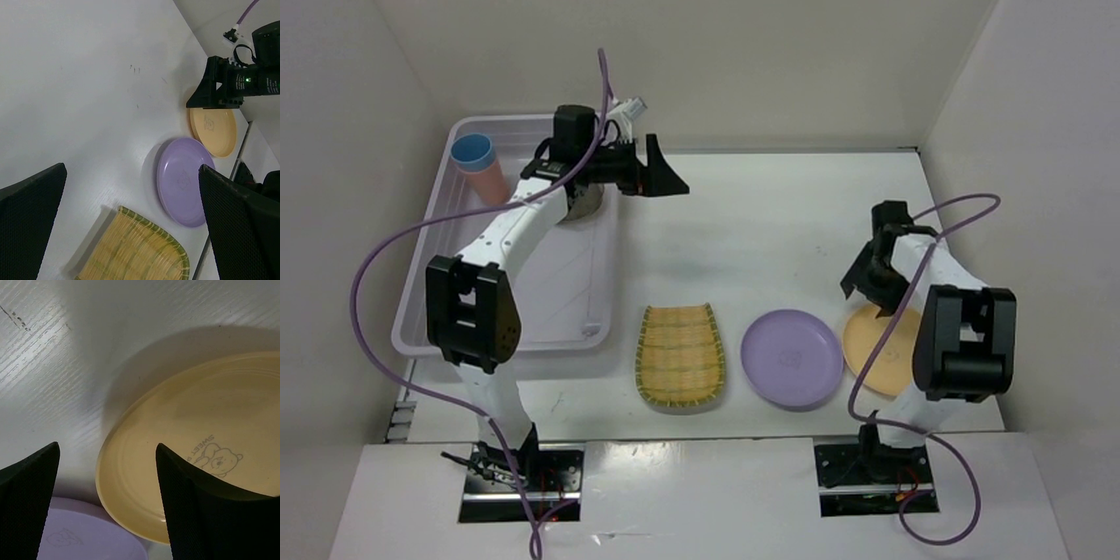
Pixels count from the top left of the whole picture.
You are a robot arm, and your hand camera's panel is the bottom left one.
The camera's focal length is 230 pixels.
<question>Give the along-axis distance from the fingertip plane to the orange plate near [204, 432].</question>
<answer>It's 2.6 centimeters.</answer>
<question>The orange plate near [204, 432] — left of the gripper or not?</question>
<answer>No.</answer>
